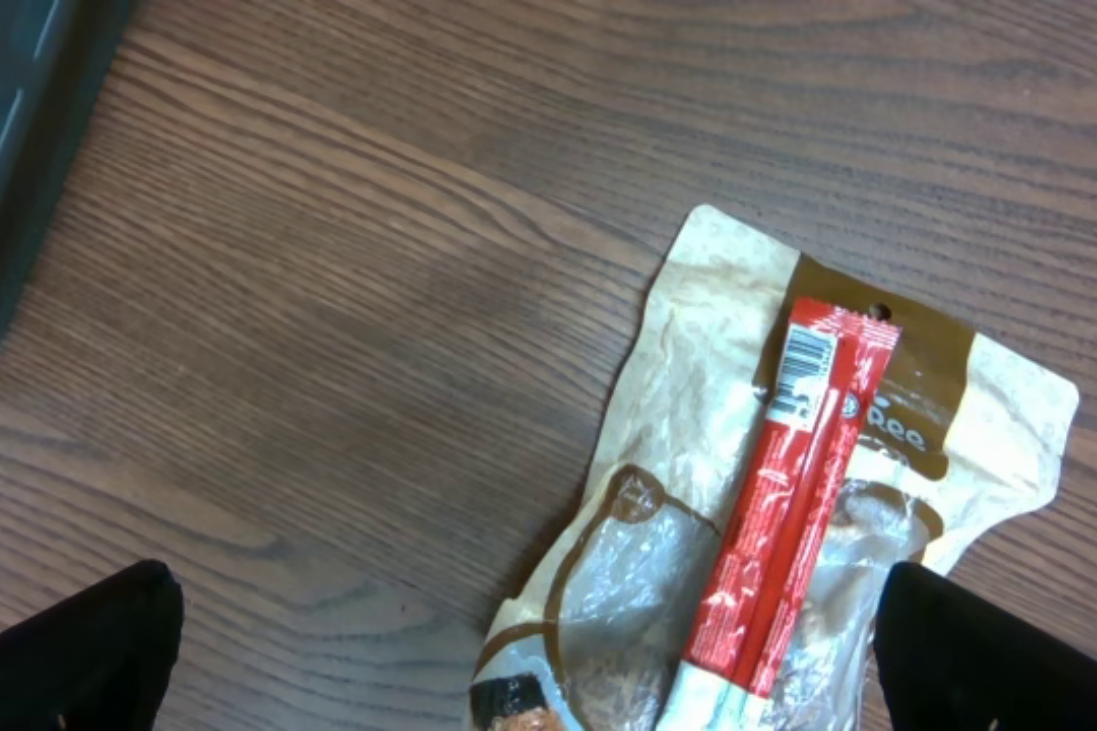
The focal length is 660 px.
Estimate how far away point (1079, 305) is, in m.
0.24
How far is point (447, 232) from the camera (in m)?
0.26
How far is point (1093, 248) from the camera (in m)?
0.24
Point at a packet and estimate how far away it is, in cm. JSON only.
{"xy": [953, 468], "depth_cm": 22.4}
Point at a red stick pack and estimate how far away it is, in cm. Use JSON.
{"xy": [840, 344], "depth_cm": 21.4}
